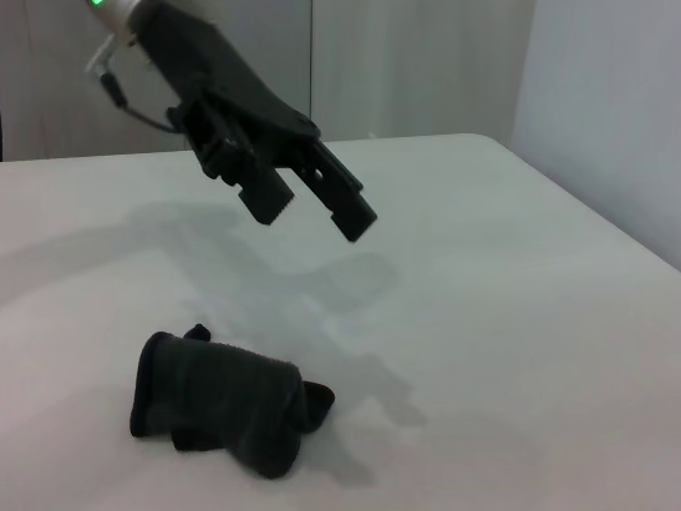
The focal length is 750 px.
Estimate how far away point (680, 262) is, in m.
0.675
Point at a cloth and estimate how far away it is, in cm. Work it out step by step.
Location: (206, 393)
Edges: (138, 372), (318, 428)
Apparent size = √((318 - 138)² + (428 - 372)²) = 189 px
Physical size ≈ 10.4 cm
Depth = focal length · physical size / apparent size = 750 · 10.4 / 189 = 41.3 cm
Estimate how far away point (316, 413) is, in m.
0.420
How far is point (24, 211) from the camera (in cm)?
62.7
